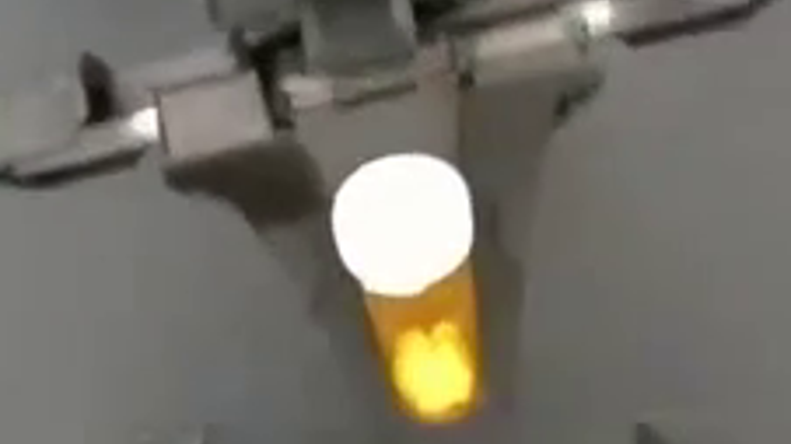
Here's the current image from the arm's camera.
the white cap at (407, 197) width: 26 mm.
